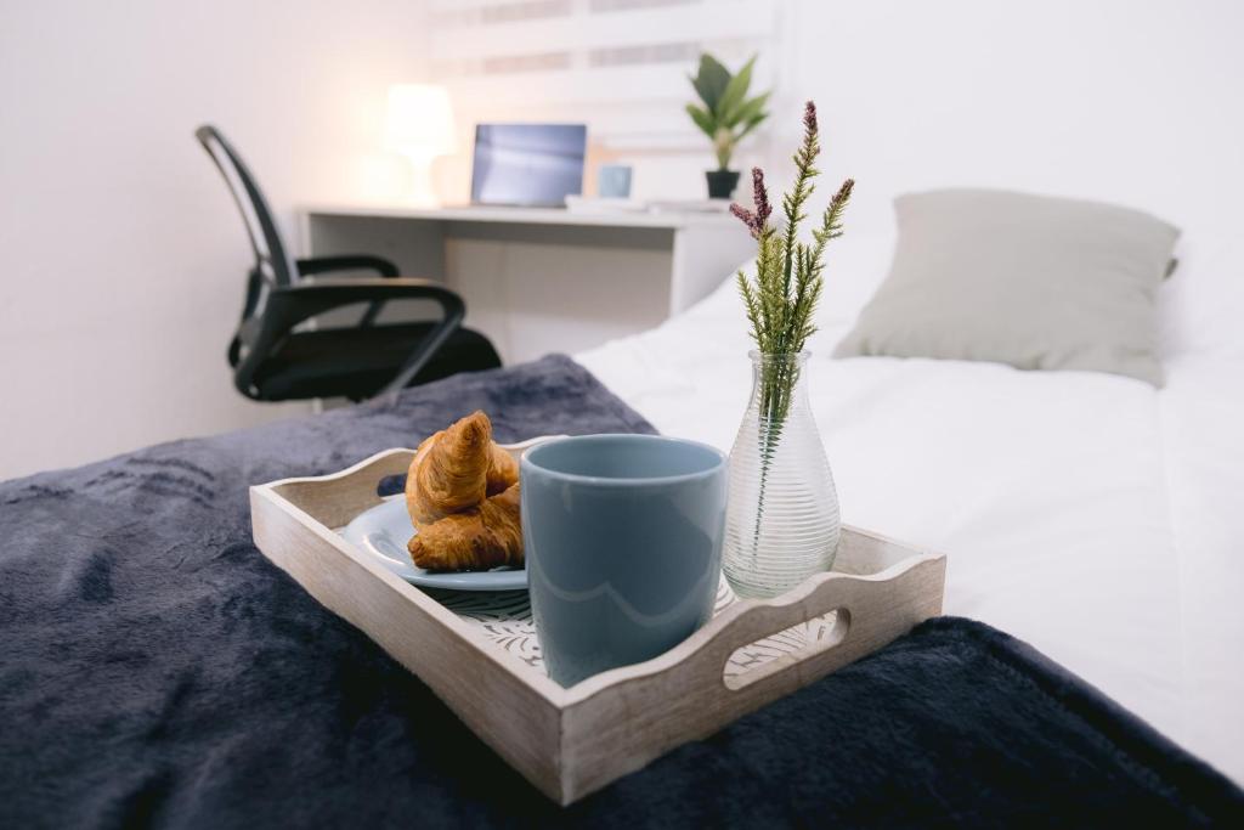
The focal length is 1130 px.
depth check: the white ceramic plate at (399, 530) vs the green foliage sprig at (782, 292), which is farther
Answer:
white ceramic plate
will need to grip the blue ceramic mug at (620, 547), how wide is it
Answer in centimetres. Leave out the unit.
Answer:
9.9
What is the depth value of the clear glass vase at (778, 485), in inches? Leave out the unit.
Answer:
25.3
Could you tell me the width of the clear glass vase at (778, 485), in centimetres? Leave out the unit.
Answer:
6.0
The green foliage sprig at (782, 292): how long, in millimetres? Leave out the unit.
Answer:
255
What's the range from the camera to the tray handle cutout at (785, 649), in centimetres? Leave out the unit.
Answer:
62.9
